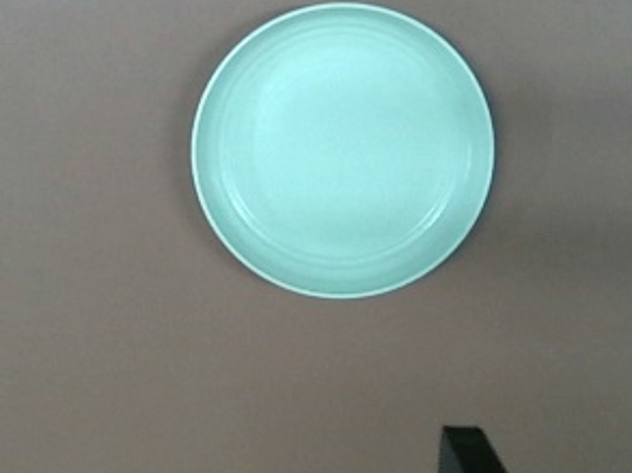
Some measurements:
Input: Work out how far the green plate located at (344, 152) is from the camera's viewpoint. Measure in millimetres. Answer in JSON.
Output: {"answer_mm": 574}
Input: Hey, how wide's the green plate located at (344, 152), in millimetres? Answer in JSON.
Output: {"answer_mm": 200}
